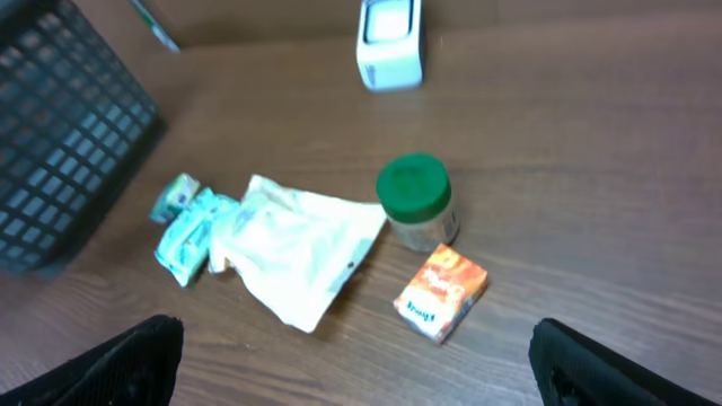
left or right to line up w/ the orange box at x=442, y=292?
right
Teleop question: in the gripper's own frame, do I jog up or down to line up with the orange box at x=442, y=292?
down
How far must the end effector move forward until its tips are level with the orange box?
about 186 mm
